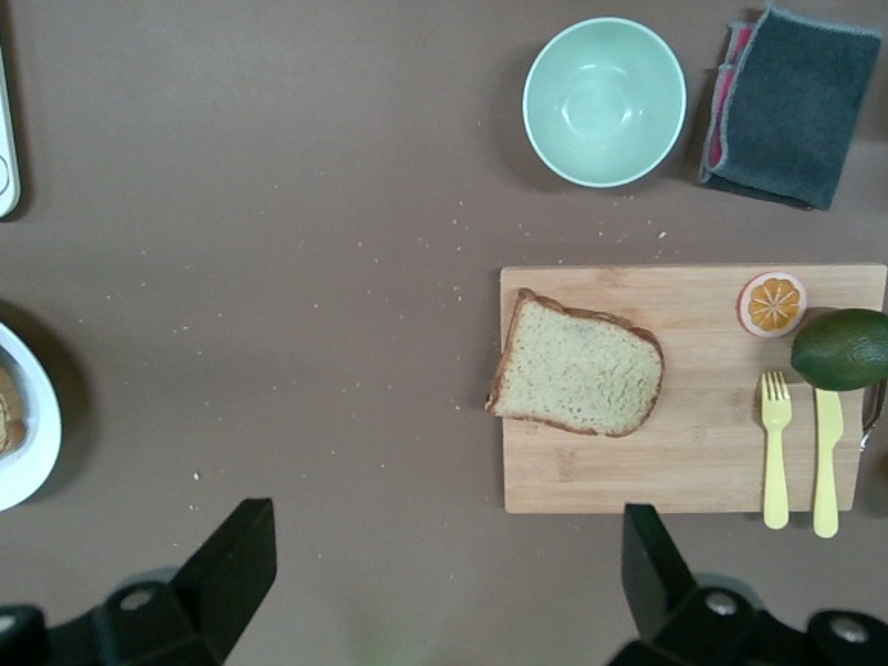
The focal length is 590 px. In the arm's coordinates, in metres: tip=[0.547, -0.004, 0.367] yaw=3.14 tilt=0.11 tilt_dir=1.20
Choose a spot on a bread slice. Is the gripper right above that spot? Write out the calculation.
Bread slice: at (578, 371)
Going straight down, the gripper lands at: (493, 276)
Gap right in the image ≈ 0.073 m
Gap up in the image ≈ -0.079 m
Image right, in the arm's axes = (cos(yaw), sin(yaw)) = (cos(3.14), sin(3.14)) = (-1.000, 0.002)
Image up, in the arm's axes = (-sin(yaw), cos(yaw)) = (-0.002, -1.000)
Move = gap right * image right + gap up * image up = 0.073 * (-1.000, 0.002) + (-0.079) * (-0.002, -1.000) = (-0.073, 0.079) m
New position = tip + move = (0.547, -0.004) + (-0.073, 0.079) = (0.474, 0.075) m
Length of the move = sqrt((-0.073)^2 + 0.079^2) = 0.108 m
Lined up (within 0.02 m)? 0.108 >= 0.02, so no
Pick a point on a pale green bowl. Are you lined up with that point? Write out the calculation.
Pale green bowl: at (606, 86)
Going straight down, the gripper lands at: (493, 276)
Gap right in the image ≈ 0.091 m
Gap up in the image ≈ 0.156 m
Image right, in the arm's axes = (cos(yaw), sin(yaw)) = (cos(3.14), sin(3.14)) = (-1.000, 0.002)
Image up, in the arm's axes = (-sin(yaw), cos(yaw)) = (-0.002, -1.000)
Move = gap right * image right + gap up * image up = 0.091 * (-1.000, 0.002) + 0.156 * (-0.002, -1.000) = (-0.091, -0.156) m
New position = tip + move = (0.547, -0.004) + (-0.091, -0.156) = (0.456, -0.160) m
Length of the move = sqrt((-0.091)^2 + (-0.156)^2) = 0.181 m
Lined up (within 0.02 m)? 0.181 >= 0.02, so no
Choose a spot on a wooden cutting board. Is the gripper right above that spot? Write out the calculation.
Wooden cutting board: at (694, 459)
Going straight down, the gripper lands at: (493, 276)
Gap right in the image ≈ 0.184 m
Gap up in the image ≈ -0.172 m
Image right, in the arm's axes = (cos(yaw), sin(yaw)) = (cos(3.14), sin(3.14)) = (-1.000, 0.002)
Image up, in the arm's axes = (-sin(yaw), cos(yaw)) = (-0.002, -1.000)
Move = gap right * image right + gap up * image up = 0.184 * (-1.000, 0.002) + (-0.172) * (-0.002, -1.000) = (-0.184, 0.172) m
New position = tip + move = (0.547, -0.004) + (-0.184, 0.172) = (0.363, 0.168) m
Length of the move = sqrt((-0.184)^2 + 0.172^2) = 0.252 m
Lined up (within 0.02 m)? 0.252 >= 0.02, so no
